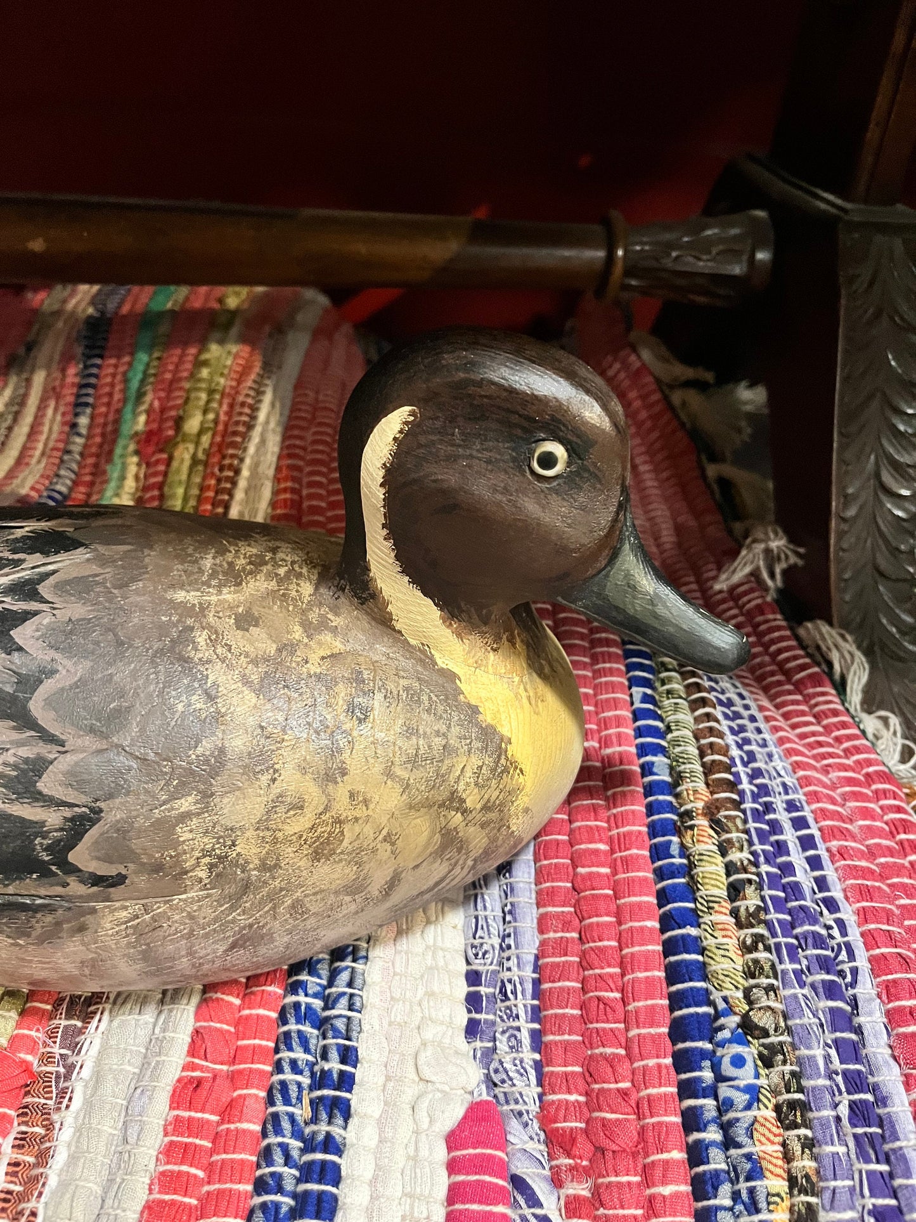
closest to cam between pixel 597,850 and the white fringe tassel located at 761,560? Pixel 597,850.
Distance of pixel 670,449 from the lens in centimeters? Roughly 61.6 cm.
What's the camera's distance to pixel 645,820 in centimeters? Roughly 42.9 cm.
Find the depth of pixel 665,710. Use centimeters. Roughly 47.2 cm.
